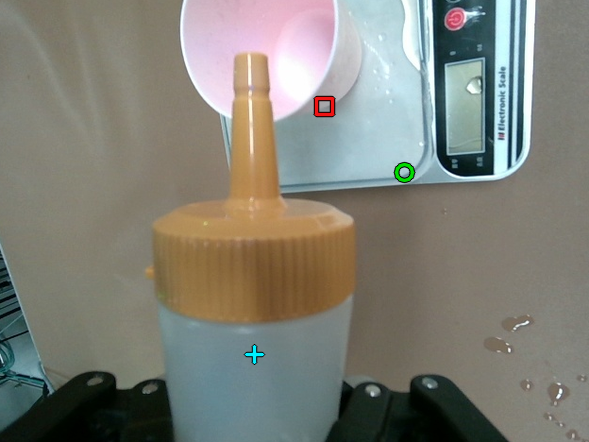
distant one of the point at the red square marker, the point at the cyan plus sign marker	the point at the red square marker
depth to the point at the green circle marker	9.1 in
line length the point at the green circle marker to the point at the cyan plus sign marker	6.9 in
